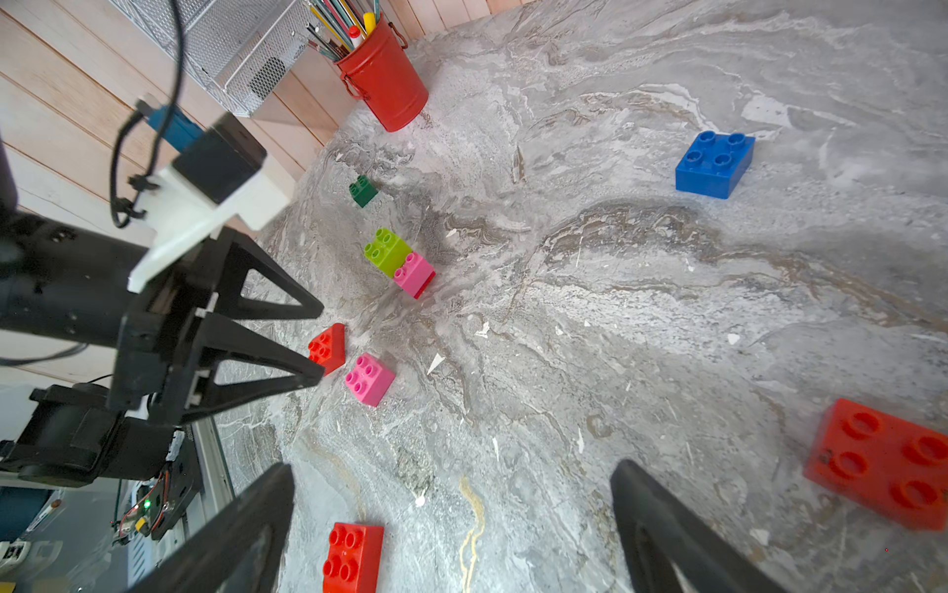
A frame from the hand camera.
Sweeping across the picture rightward, which of the blue brick located at [716, 161] or the pink brick located at [370, 379] gets touched last?
Answer: the blue brick
Which direction, left or right, in the image should the lime green brick located at [386, 252] be carried to place it onto the blue brick located at [716, 161]?
Answer: right
Going to the lime green brick located at [386, 252] and then back again, does the gripper move leftward first, in the camera's view?
Answer: yes
During a right-to-left gripper sweep in the camera's view, is the pink brick located at [370, 379] reached after or before the gripper's present spot?
Answer: after
